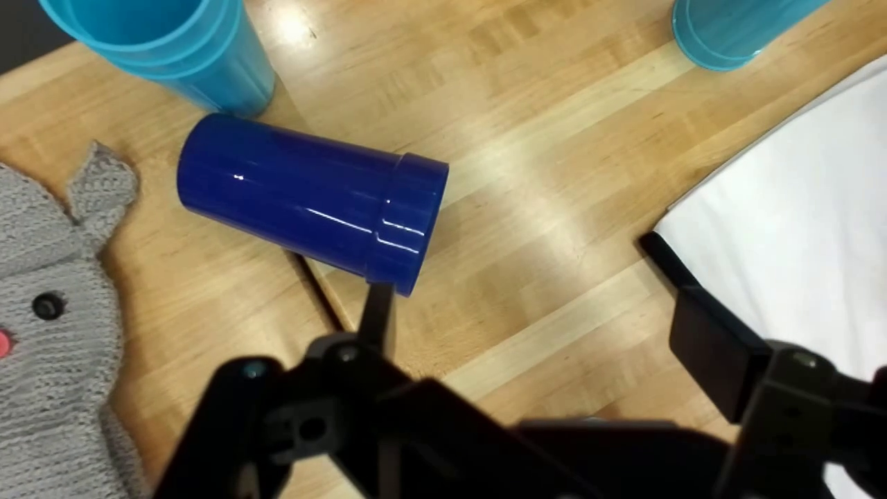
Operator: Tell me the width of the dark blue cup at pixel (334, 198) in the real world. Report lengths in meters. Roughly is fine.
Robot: About 0.07 meters
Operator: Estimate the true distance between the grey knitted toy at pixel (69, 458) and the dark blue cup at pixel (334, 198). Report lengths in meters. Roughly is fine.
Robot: About 0.23 meters
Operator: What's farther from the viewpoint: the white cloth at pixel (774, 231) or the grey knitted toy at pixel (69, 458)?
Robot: The white cloth
